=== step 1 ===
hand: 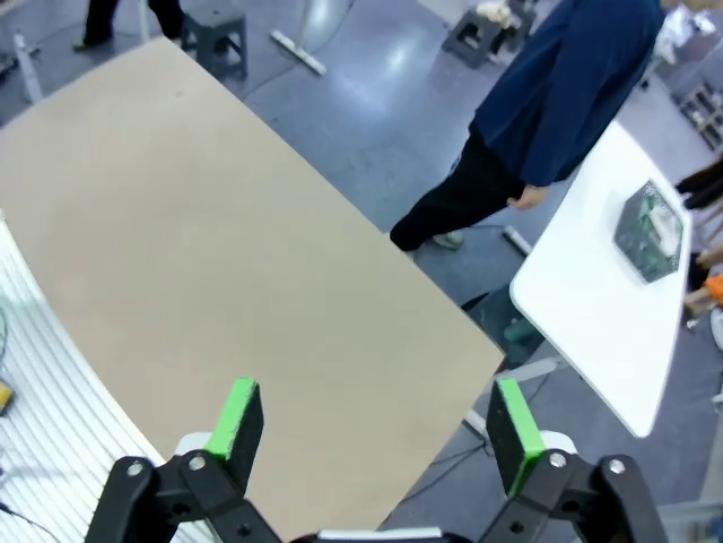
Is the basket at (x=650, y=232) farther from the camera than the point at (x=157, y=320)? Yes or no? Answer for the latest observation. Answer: yes
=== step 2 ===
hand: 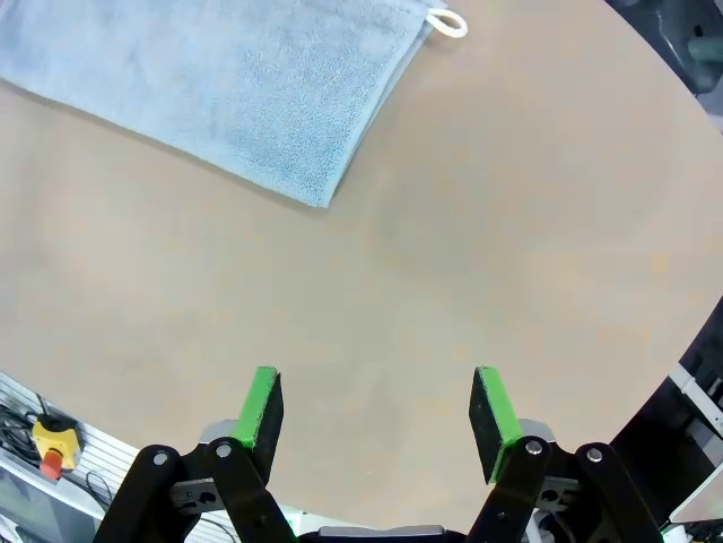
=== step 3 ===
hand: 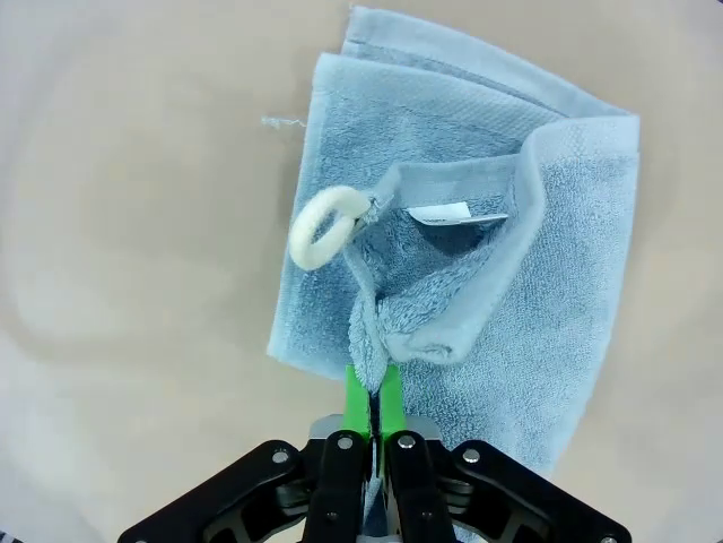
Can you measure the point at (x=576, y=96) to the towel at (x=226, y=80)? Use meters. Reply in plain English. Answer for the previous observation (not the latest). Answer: The 3D distance between the point at (x=576, y=96) and the towel at (x=226, y=80) comes to 0.26 metres.
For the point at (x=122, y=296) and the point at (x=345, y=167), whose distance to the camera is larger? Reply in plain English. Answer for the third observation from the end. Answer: As for the point at (x=122, y=296) and the point at (x=345, y=167), the farther away is the point at (x=345, y=167).
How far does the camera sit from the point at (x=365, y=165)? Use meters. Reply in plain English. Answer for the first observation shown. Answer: Along the camera's viewing axis, the point at (x=365, y=165) is 2.07 metres out.
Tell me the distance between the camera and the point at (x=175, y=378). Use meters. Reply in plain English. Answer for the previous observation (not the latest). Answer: Along the camera's viewing axis, the point at (x=175, y=378) is 0.35 metres out.
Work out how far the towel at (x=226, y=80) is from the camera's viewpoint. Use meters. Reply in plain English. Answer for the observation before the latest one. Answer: The towel at (x=226, y=80) is at a depth of 0.25 metres.
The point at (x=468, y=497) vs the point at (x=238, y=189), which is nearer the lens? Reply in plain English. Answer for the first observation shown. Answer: In the depth comparison of the point at (x=468, y=497) and the point at (x=238, y=189), the closer one is the point at (x=238, y=189).
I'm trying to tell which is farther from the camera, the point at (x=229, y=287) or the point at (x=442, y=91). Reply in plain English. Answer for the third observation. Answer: Measured from the camera, the farther of the point at (x=229, y=287) and the point at (x=442, y=91) is the point at (x=229, y=287).
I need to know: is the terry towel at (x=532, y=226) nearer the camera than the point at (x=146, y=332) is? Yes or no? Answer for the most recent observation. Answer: yes
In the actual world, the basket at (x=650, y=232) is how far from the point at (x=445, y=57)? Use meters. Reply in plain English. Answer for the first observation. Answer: The 3D distance between the basket at (x=650, y=232) and the point at (x=445, y=57) comes to 2.38 metres.
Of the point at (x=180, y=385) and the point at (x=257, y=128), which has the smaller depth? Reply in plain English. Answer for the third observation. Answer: When the point at (x=180, y=385) and the point at (x=257, y=128) are compared by distance to the camera, the closer is the point at (x=257, y=128).
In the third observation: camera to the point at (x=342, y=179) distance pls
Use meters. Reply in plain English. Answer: The camera is separated from the point at (x=342, y=179) by 0.17 metres.
